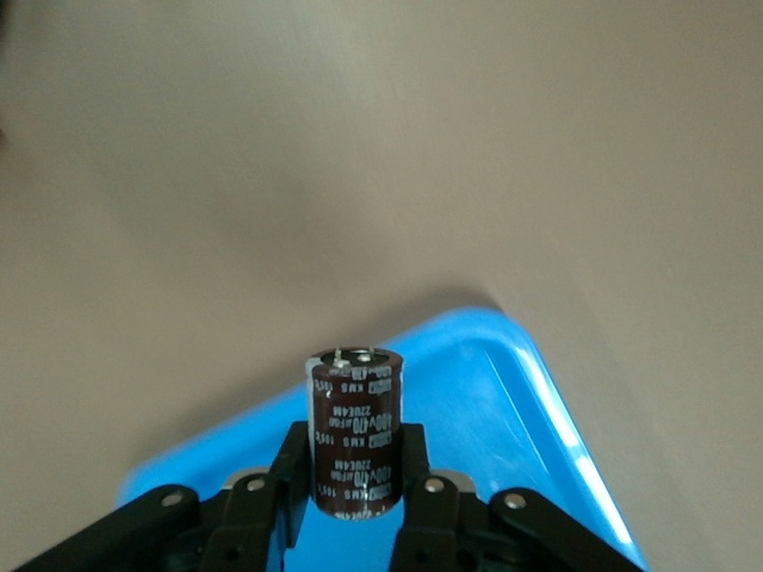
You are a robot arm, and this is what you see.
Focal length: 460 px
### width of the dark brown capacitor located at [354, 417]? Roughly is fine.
approximately 3 centimeters

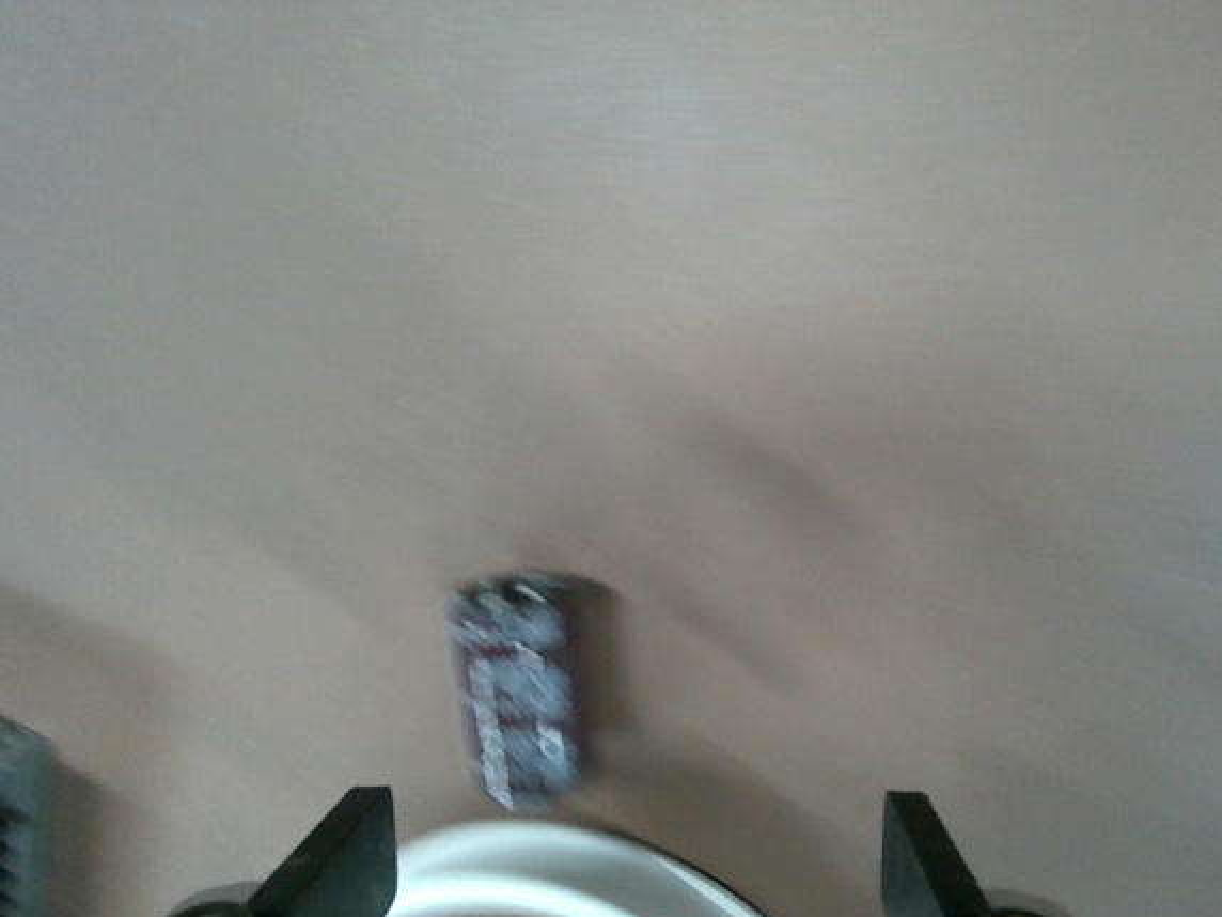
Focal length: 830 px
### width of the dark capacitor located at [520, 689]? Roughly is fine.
approximately 3 centimeters

